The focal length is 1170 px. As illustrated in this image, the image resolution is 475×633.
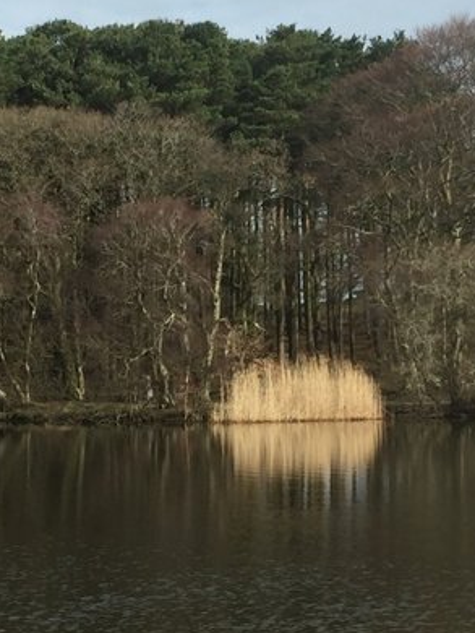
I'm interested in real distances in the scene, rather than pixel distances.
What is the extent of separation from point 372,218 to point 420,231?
248 cm

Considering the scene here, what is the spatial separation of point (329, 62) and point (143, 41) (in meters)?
9.42

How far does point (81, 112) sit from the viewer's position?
150 feet

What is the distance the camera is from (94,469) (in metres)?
28.5

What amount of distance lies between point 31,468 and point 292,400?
1155 cm

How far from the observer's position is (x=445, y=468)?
2801 cm

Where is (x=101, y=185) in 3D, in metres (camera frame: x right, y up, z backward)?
(-5.07, 4.86, -43.71)

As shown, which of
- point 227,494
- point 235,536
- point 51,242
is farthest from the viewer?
point 51,242

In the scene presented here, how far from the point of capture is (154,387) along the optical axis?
4204cm

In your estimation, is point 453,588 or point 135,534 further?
point 135,534

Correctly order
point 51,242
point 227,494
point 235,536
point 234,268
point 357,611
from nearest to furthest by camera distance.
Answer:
point 357,611 < point 235,536 < point 227,494 < point 51,242 < point 234,268

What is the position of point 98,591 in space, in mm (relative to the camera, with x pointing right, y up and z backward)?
(-1803, -3556, -15324)

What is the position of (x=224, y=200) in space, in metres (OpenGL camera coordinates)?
(-0.50, 4.45, -44.91)

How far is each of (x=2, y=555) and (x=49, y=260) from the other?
1030 inches

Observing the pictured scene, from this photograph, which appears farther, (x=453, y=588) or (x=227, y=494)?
(x=227, y=494)

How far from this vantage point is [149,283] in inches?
1636

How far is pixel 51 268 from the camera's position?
43.1m

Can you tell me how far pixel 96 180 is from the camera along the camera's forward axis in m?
43.1

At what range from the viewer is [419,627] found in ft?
43.4

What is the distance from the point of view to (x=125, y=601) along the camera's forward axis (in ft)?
48.5

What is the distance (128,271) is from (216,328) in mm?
3956

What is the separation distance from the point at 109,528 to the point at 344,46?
1663 inches

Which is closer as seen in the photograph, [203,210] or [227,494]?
[227,494]
